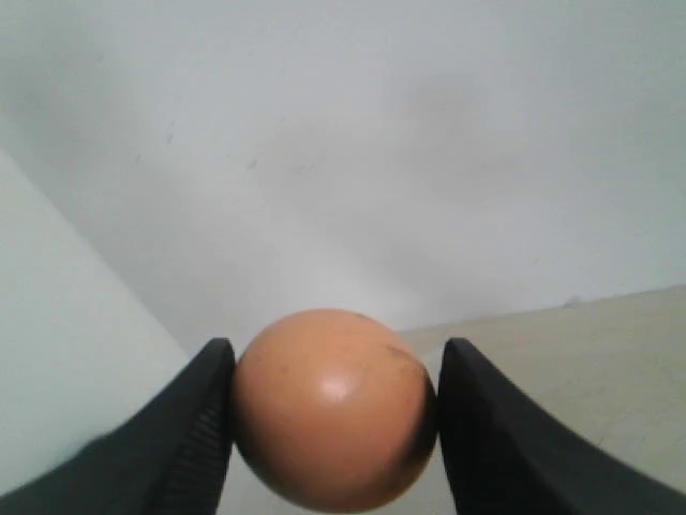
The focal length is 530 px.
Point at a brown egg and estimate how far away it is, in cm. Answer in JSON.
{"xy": [334, 399], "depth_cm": 9.6}
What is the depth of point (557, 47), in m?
0.428
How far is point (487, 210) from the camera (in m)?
0.560
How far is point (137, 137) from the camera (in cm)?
70.2
